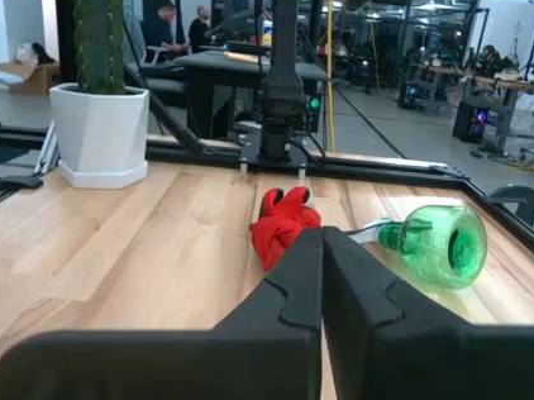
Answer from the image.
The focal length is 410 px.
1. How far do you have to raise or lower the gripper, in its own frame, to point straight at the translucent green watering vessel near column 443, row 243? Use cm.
15.7 down
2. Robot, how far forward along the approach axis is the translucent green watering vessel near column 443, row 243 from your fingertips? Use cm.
27.1
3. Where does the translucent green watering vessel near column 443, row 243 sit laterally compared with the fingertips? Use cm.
15.4 right
